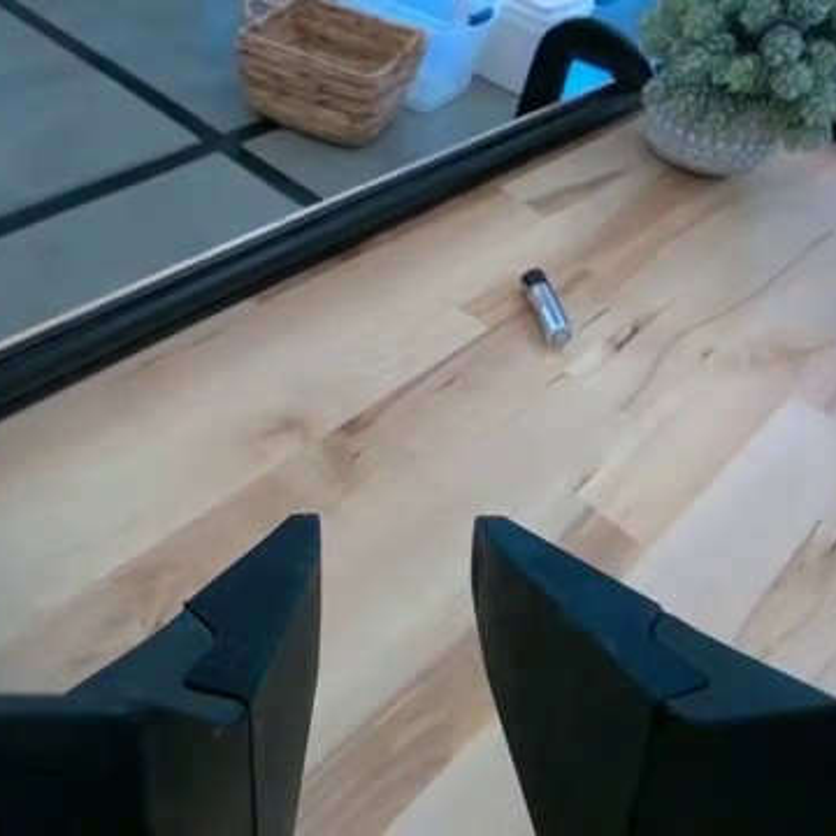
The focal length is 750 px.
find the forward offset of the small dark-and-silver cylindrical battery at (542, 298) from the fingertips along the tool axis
Roughly 0.304 meters.
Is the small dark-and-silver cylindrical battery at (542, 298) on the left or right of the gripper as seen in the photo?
Going by the photo, right.
